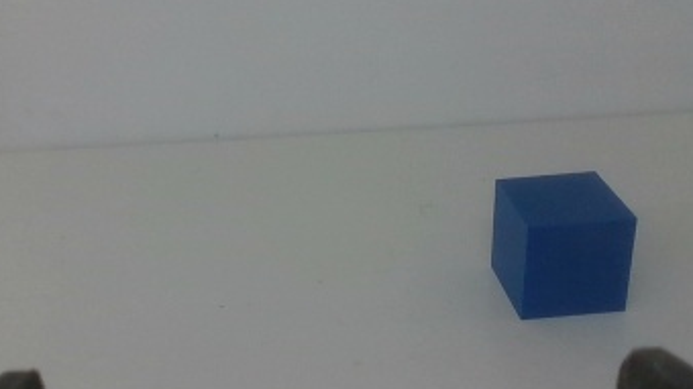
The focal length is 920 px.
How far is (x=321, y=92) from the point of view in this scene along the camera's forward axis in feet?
2.048

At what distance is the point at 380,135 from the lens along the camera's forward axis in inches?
25.28

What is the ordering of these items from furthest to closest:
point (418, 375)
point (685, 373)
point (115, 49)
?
point (115, 49) → point (418, 375) → point (685, 373)

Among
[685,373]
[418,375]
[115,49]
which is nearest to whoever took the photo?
[685,373]

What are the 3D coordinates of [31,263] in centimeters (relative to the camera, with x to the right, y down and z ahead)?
(-17.2, 3.8, 50.0)

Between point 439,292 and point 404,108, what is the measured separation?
0.666 ft

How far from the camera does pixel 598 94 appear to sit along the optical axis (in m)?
0.650

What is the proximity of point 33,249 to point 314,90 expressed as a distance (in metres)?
0.214

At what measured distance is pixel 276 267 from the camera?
1.606ft

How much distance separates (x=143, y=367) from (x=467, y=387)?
145 millimetres

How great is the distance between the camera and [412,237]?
0.514 meters

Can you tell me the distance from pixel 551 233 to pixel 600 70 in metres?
0.253

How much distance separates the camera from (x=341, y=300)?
1.513ft

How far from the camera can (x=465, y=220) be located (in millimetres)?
529

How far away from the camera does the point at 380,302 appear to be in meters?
0.459

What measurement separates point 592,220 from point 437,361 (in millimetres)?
96

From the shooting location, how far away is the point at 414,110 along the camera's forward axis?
2.093ft

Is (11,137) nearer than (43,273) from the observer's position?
No

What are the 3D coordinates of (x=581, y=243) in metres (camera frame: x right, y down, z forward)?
(0.108, 0.023, 0.430)

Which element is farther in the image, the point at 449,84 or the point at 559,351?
the point at 449,84

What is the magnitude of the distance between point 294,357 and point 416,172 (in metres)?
0.200

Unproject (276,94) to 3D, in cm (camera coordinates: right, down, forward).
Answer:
(-4.8, -6.8, 62.2)

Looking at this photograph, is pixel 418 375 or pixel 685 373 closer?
pixel 685 373
